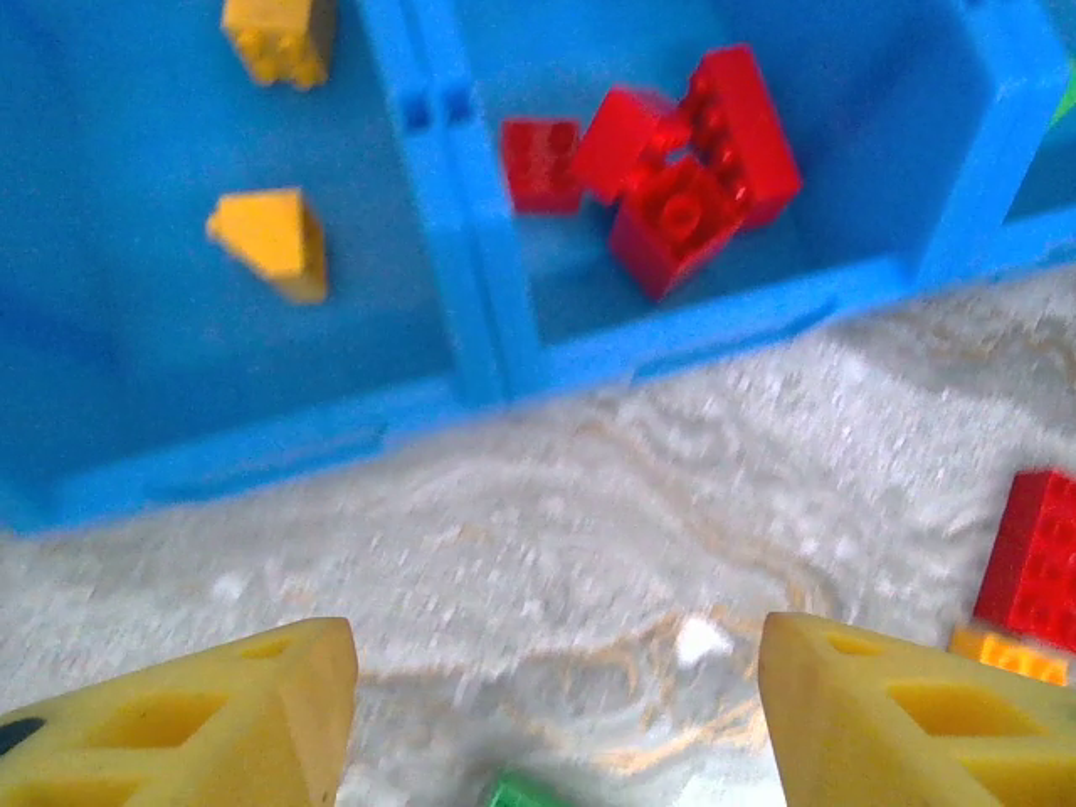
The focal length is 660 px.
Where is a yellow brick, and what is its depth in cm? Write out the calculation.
Pixel: (281, 37)
Edge pixels: (232, 45), (332, 45)
Span in pixels = 332 - 232 = 100 px
Physical span ~ 3.9 cm
Depth = focal length * physical span / span in pixels = 660 * 3.9 / 100 = 25.7 cm
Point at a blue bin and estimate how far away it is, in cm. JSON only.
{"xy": [917, 105], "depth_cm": 19.4}
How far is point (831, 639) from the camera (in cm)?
7.9
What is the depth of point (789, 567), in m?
0.258
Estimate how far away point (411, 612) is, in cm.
24.8
